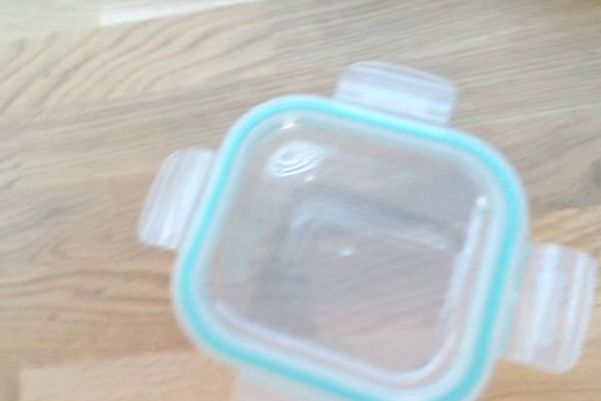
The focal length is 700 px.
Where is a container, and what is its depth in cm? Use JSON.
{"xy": [362, 269], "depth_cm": 34.2}
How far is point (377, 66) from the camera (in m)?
0.378
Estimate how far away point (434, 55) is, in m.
0.375
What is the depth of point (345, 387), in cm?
31.4
